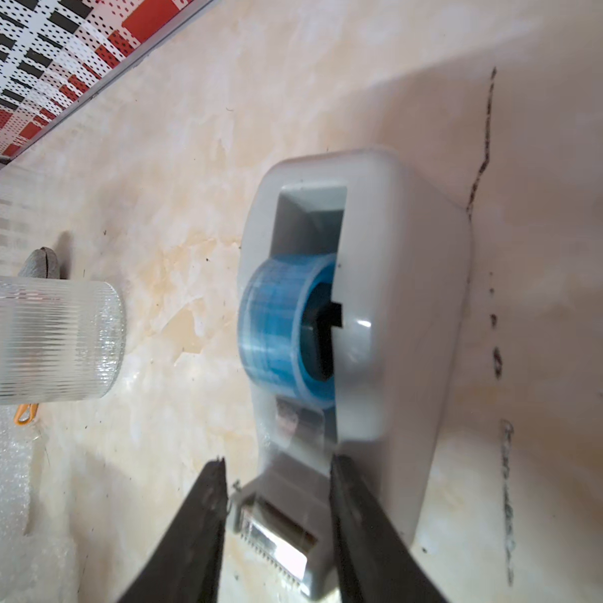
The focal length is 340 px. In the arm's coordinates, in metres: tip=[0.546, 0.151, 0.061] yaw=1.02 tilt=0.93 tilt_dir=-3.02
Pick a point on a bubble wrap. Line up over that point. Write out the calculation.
Bubble wrap: at (7, 566)
Going straight down, the gripper lands at: (306, 477)
Error right in the picture: about -0.258 m
Error up in the picture: about -0.099 m
Picture right, in the arm's axes = (cos(yaw), sin(yaw)) = (cos(1.02), sin(1.02)) = (0.523, 0.852)
Picture up, in the arm's axes = (-sin(yaw), cos(yaw)) = (-0.852, 0.523)
Move = error right * picture right + error up * picture up = -0.258 * (0.523, 0.852) + (-0.099) * (-0.852, 0.523) = (-0.051, -0.272) m
New position = tip + move = (0.546, 0.151) + (-0.051, -0.272) = (0.495, -0.121) m
Distance to move = sqrt((-0.051)^2 + (-0.272)^2) = 0.277 m
Lined up before the move (within 0.02 m)? 0.277 >= 0.02, so no
